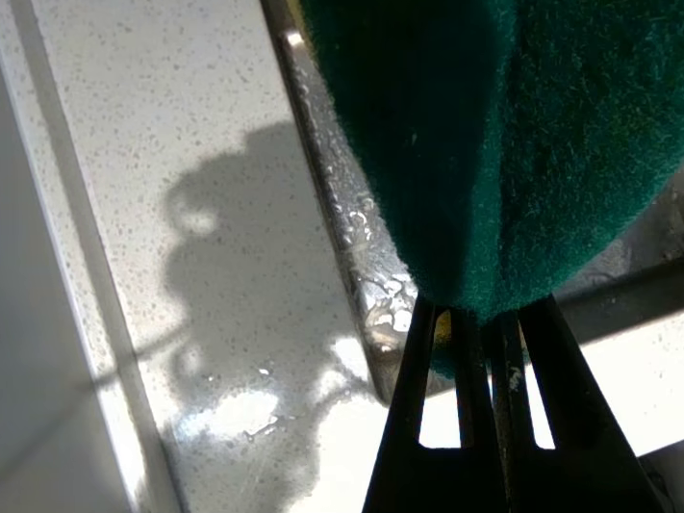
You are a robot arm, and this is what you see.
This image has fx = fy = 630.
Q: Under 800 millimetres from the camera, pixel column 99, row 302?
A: yes
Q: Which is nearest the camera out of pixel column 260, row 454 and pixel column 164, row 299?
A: pixel column 164, row 299
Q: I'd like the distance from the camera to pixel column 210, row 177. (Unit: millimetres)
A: around 393 millimetres
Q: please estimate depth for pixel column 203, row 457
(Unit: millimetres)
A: around 444 millimetres
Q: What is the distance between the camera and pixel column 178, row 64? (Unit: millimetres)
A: around 398 millimetres
